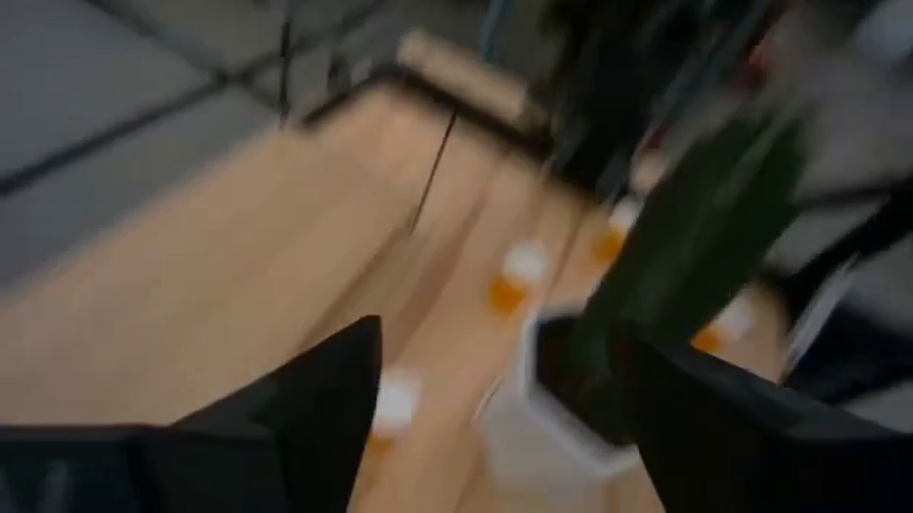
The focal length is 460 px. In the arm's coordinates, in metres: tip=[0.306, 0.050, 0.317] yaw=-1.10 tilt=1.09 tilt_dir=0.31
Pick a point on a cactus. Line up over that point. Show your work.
Cactus: pixel (718, 213)
Where the gripper would land: below the image
Offset right in the image ≈ 0.123 m
Offset up in the image ≈ 0.102 m
Image right, in the arm's axes = (cos(yaw), sin(yaw)) = (cos(-1.10), sin(-1.10)) = (0.454, -0.891)
Image up, in the arm's axes = (-sin(yaw), cos(yaw)) = (0.891, 0.454)
Move = offset right × image right + offset up × image up = 0.123 × (0.454, -0.891) + 0.102 × (0.891, 0.454) = (0.147, -0.063) m
Goal = tip + move = (0.306, 0.050) + (0.147, -0.063) = (0.453, -0.013) m
Distance to move = √(0.147² + (-0.063)²) = 0.160 m
Lined up to begin with (within 0.02 m)? 0.160 ≥ 0.02, so no
